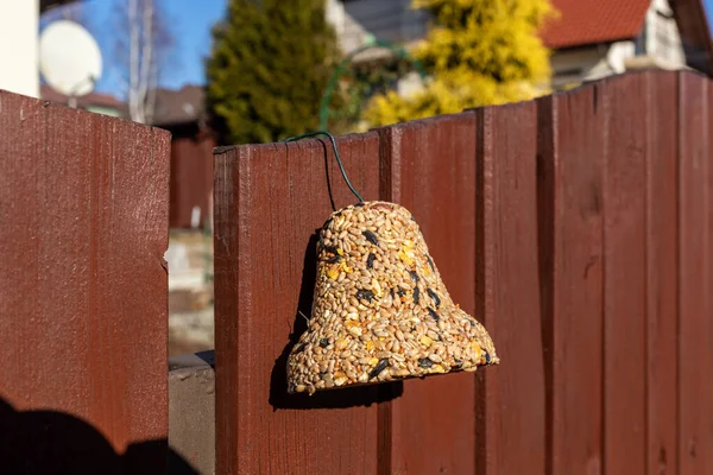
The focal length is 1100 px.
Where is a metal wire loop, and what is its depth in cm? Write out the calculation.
Position in the image: (335, 156)
Edge pixels: (307, 133), (363, 202)
Size in pixels = √((363 - 307)² + (202 - 133)²) = 89 px
True size ≈ 6.3 cm
Distance from the camera = focal length · true size / size in pixels = 1100 · 6.3 / 89 = 77.9 cm
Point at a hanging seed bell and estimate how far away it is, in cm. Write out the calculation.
Position in the image: (380, 306)
Edge pixels: (342, 209), (409, 375)
Size in pixels = √((409 - 342)² + (375 - 209)²) = 179 px
True size ≈ 11.7 cm
Distance from the camera = focal length · true size / size in pixels = 1100 · 11.7 / 179 = 71.9 cm
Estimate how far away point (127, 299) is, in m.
0.692
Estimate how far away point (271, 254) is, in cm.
75.5
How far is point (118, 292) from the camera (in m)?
0.689
